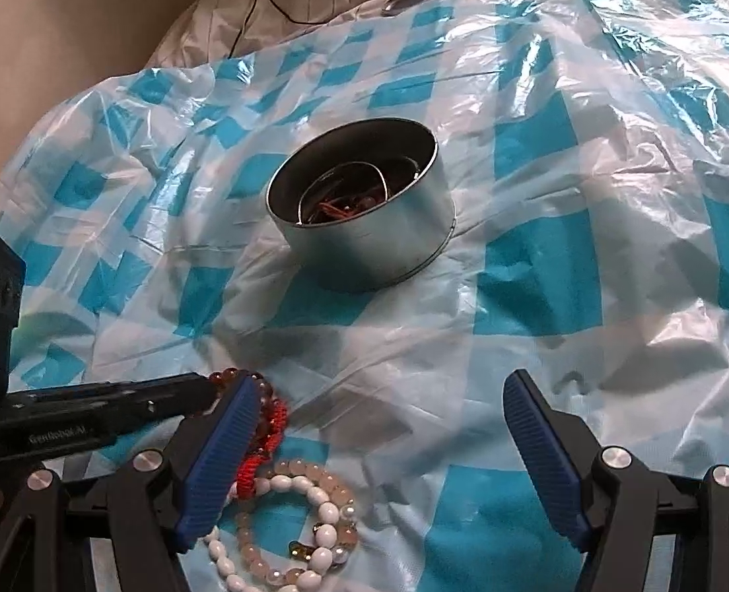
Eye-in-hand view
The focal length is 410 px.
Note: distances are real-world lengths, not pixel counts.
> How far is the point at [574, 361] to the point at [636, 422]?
about 3.7 centimetres
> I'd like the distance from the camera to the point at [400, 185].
about 21.4 centimetres
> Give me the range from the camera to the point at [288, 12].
about 68.2 centimetres
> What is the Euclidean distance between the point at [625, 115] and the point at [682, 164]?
about 5.1 centimetres
